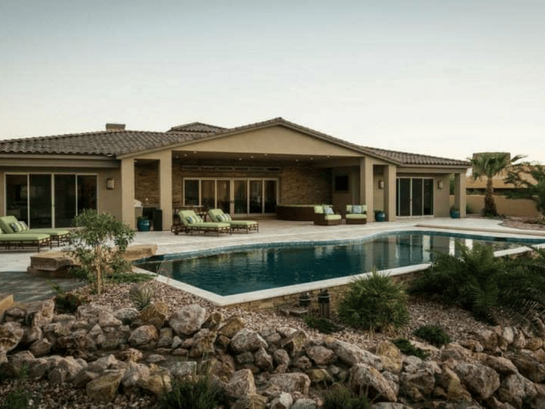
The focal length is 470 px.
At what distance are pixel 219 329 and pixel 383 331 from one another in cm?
245

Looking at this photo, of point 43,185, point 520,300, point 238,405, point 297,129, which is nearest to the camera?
point 238,405

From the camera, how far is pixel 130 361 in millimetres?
4774

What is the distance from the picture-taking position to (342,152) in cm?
2193

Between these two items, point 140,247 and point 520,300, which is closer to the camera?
point 520,300

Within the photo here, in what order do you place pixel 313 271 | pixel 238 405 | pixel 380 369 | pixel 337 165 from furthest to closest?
pixel 337 165, pixel 313 271, pixel 380 369, pixel 238 405

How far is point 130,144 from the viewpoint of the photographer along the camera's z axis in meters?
20.0

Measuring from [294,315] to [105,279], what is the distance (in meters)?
3.25

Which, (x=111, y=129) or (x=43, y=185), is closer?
(x=43, y=185)

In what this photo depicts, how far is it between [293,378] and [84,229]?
4366mm

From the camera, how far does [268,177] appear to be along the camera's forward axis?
2535 centimetres

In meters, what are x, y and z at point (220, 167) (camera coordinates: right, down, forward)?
(-2.69, -1.90, 23.97)

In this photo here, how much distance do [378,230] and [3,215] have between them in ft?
46.2

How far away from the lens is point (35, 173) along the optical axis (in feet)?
56.8

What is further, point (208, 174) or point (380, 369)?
point (208, 174)

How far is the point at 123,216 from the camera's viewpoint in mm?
17736

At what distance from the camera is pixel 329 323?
6577 mm

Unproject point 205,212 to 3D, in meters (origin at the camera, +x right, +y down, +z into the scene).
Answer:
(-3.21, 0.38, 22.19)

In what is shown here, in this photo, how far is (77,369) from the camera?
4478mm

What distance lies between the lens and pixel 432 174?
25.8 m

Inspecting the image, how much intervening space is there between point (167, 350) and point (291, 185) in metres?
21.0

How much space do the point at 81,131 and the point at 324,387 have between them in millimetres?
31124

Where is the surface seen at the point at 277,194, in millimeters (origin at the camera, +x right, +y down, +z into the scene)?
(297, -553, 25670)
